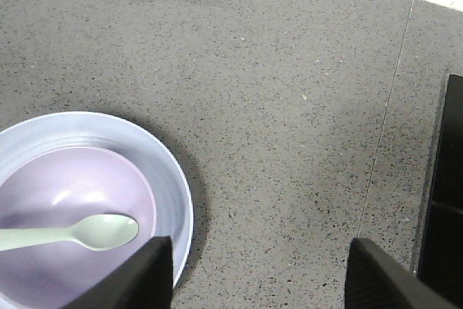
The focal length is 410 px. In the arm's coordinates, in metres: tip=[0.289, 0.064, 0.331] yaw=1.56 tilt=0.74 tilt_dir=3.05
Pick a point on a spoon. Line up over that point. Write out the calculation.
Spoon: pixel (101, 232)
Going straight down, the gripper lands at: (236, 305)
Error right in the image ≈ -0.121 m
Error up in the image ≈ 0.060 m
Image right, in the arm's axes = (cos(yaw), sin(yaw)) = (cos(1.56), sin(1.56)) = (0.011, 1.000)
Image up, in the arm's axes = (-sin(yaw), cos(yaw)) = (-1.000, 0.011)
Move = error right × image right + error up × image up = -0.121 × (0.011, 1.000) + 0.060 × (-1.000, 0.011) = (-0.061, -0.120) m
Target = tip + move = (0.289, 0.064) + (-0.061, -0.120) = (0.228, -0.056) m
Length of the move = √((-0.061)² + (-0.120)²) = 0.135 m
Lined up to begin with (within 0.02 m)? 0.135 ≥ 0.02, so no
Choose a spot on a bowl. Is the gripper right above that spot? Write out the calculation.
Bowl: pixel (41, 135)
Going straight down, the gripper lands at: (236, 305)
Error right in the image ≈ -0.193 m
Error up in the image ≈ 0.153 m
Image right, in the arm's axes = (cos(yaw), sin(yaw)) = (cos(1.56), sin(1.56)) = (0.011, 1.000)
Image up, in the arm's axes = (-sin(yaw), cos(yaw)) = (-1.000, 0.011)
Move = error right × image right + error up × image up = -0.193 × (0.011, 1.000) + 0.153 × (-1.000, 0.011) = (-0.155, -0.191) m
Target = tip + move = (0.289, 0.064) + (-0.155, -0.191) = (0.134, -0.127) m
Length of the move = √((-0.155)² + (-0.191)²) = 0.246 m
Lined up (within 0.02 m)? 0.246 ≥ 0.02, so no
